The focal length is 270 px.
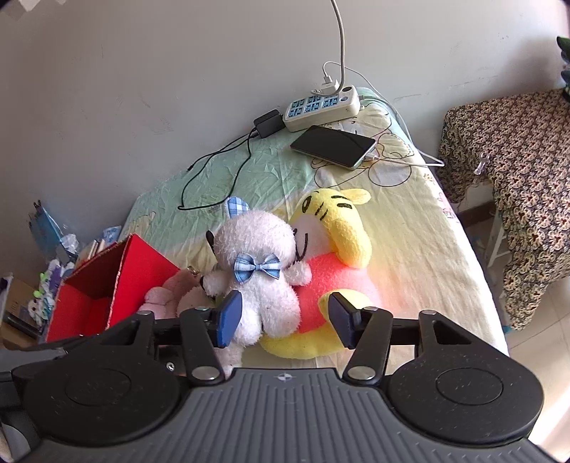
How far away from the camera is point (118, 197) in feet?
2.542

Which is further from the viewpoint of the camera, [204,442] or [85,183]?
[85,183]

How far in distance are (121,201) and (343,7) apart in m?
0.874

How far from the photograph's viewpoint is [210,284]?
242 millimetres

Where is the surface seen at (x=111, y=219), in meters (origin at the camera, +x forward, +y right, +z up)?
(0.846, -0.659, 0.045)

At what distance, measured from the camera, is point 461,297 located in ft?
0.730

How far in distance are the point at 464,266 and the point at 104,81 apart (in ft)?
2.695

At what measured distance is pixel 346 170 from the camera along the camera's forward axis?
0.409m

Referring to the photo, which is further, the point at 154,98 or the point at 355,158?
the point at 154,98

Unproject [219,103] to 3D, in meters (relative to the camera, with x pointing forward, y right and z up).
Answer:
(0.586, -0.164, 0.314)

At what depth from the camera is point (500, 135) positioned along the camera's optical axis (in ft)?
1.431

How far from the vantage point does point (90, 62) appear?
43.1cm

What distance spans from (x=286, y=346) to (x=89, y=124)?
78.0 centimetres

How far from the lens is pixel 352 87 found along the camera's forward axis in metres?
0.489

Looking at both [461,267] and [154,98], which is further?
[154,98]

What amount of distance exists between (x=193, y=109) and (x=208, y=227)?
328mm

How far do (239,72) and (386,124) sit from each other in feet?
1.158

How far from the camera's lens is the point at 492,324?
7.51 inches

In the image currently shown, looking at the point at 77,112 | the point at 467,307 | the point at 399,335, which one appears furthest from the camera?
the point at 77,112

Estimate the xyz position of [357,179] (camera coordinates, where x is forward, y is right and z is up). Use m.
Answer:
(0.385, 0.106, 0.078)

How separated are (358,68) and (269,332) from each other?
1.941 feet

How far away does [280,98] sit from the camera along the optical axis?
1.929 feet

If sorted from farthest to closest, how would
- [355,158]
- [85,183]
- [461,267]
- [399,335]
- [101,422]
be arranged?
[85,183] → [355,158] → [461,267] → [399,335] → [101,422]
